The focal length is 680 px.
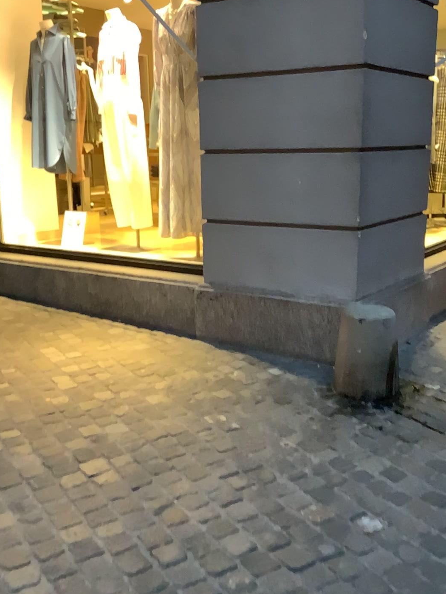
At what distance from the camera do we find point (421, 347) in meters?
4.07

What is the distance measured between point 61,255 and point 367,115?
2.50 m

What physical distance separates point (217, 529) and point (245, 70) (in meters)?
2.49

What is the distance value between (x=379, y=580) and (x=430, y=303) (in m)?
2.84

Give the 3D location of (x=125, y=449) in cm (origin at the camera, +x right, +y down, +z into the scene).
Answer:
(-40, 63, 281)

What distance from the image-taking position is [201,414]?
10.3 feet

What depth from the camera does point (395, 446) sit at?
2840mm

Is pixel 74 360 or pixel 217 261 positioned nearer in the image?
pixel 74 360

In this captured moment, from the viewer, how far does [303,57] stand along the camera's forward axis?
3499mm

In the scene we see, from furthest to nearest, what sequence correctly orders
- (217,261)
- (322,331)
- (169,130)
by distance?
(169,130), (217,261), (322,331)

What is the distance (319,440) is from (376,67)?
6.71 feet

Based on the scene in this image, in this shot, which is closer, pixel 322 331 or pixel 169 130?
pixel 322 331

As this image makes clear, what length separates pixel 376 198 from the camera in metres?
3.78

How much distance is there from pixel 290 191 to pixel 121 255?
1.56 metres

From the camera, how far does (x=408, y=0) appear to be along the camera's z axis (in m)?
3.78

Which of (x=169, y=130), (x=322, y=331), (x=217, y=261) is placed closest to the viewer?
(x=322, y=331)

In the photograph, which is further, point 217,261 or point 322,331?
point 217,261

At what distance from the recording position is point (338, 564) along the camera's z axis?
209 cm

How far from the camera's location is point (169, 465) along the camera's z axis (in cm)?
268

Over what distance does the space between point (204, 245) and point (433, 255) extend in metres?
1.83

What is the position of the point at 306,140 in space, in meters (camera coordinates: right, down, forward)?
(0.44, -0.83, 3.58)

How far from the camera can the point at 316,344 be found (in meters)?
3.76

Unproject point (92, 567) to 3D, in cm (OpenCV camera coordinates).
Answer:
(-39, 82, 208)
